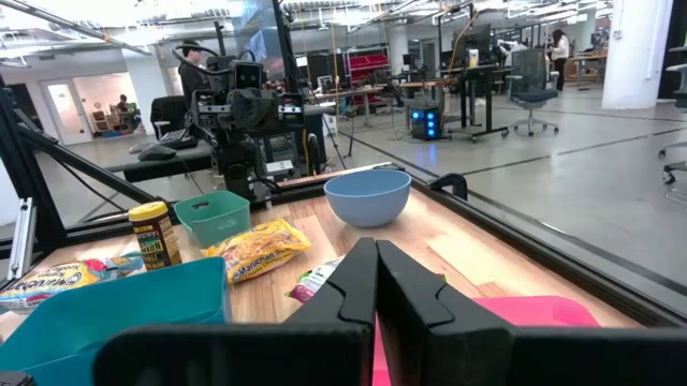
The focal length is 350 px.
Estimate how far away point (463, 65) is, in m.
4.66
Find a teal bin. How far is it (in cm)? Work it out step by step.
Location: (208, 225)
Endpoints: (185, 228), (247, 201)
Span in the image = √((247 - 185)² + (228 - 201)²) = 68 px
Real span ≈ 11.6 cm
Depth = focal length · real span / span in the image = 350 · 11.6 / 68 = 59.7 cm
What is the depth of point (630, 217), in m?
2.32
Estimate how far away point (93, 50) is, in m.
4.21
